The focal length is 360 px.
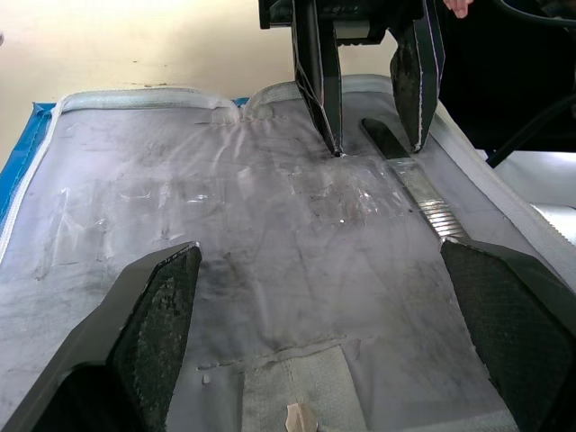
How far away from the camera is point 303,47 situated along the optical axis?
134 mm

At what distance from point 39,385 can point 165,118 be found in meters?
0.127

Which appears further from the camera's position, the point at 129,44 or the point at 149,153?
the point at 129,44

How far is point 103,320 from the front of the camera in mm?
61

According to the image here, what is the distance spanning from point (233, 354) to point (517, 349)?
0.204 ft

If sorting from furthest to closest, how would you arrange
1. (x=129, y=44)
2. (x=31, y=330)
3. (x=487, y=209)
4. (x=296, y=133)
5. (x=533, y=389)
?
(x=129, y=44), (x=296, y=133), (x=487, y=209), (x=31, y=330), (x=533, y=389)

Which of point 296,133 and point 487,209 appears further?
point 296,133

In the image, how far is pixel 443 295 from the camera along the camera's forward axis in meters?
0.098

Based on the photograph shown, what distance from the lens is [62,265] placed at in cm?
10.2

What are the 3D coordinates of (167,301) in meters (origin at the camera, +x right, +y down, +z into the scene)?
(-0.026, 0.019, 0.076)

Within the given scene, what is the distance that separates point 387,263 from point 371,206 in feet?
0.073

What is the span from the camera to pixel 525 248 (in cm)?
10.7

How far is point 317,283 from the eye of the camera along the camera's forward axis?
101 millimetres

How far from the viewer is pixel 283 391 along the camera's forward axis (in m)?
0.082

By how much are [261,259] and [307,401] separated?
0.135 ft

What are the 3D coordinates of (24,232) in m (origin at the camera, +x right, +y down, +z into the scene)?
(-0.084, 0.005, 0.110)

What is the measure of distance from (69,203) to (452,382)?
0.412ft

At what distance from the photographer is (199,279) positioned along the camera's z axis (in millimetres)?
102

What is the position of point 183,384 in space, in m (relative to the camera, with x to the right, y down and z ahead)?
(-0.025, 0.040, 0.083)

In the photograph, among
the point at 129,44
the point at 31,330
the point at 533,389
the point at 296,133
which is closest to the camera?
the point at 533,389

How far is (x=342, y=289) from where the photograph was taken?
0.327 feet

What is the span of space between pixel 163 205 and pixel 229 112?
0.062 m

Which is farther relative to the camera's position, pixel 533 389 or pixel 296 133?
pixel 296 133
